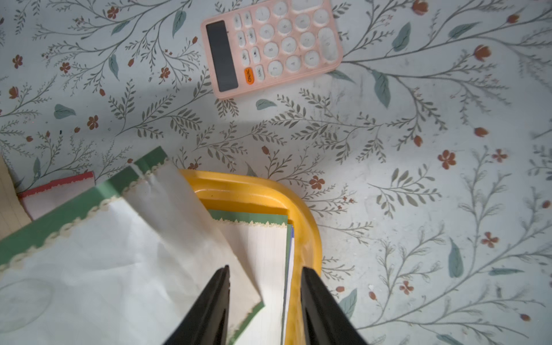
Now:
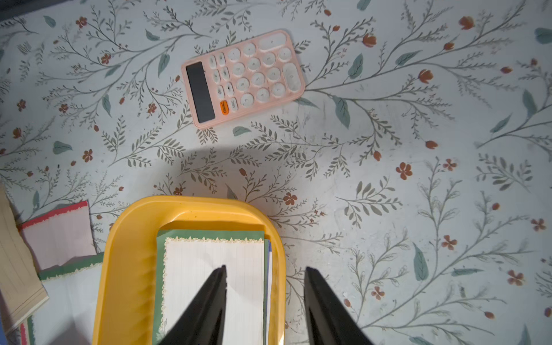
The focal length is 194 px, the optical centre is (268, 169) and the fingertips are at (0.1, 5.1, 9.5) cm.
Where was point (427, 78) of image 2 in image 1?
[483, 55]
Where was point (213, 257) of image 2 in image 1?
[230, 240]
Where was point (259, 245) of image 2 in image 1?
[281, 230]
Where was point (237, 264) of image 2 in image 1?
[257, 249]
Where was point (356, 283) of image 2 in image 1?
[383, 276]
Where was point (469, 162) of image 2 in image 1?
[522, 154]
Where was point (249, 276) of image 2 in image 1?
[269, 262]
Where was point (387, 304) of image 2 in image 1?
[416, 300]
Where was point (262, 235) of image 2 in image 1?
[286, 219]
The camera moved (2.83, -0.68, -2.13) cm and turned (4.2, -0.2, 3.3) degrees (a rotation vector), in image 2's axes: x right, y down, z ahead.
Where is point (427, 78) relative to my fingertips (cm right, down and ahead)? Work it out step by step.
In image 1: (483, 55)
Lens distortion: small
Corrected for the turn = (483, 55) rotated by (-4.2, 0.2, -3.3) degrees = (469, 61)
Disparity in x = 469 − 427 = 42 px
Pixels from centre = 469 − 268 = 201 px
Depth = (focal length × move right − pixels from centre × move ahead) / disparity = (194 × 2.83 − 201 × (-2.13)) / 42 = (549.02 − (-428.13)) / 42 = 977.15 / 42 = 23.3 cm
Right of the camera ≈ 19.2 cm
Down from the camera ≈ -10.2 cm
Offset = (right, down, depth) − fingertips = (19.2, -10.2, 23.3) − (0.1, 5.1, 9.5) = (19.1, -15.3, 13.8) cm
Between the fingers? no
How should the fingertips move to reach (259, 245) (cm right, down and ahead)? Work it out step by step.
In image 1: (281, 230)
Lens distortion: small
Corrected for the turn = (281, 230) rotated by (-4.2, 0.2, -3.3) degrees = (286, 245)
Disparity in x = 286 − 259 = 27 px
Pixels from centre = 286 − 268 = 18 px
Depth = (focal length × move right − pixels from centre × move ahead) / disparity = (194 × 2.83 − 18 × (-2.13)) / 27 = (549.02 − (-38.34)) / 27 = 587.36 / 27 = 21.8 cm
Right of the camera ≈ -1.0 cm
Down from the camera ≈ 7.9 cm
Offset = (right, down, depth) − fingertips = (-1.0, 7.9, 21.8) − (0.1, 5.1, 9.5) = (-1.1, 2.8, 12.3) cm
Between the fingers? no
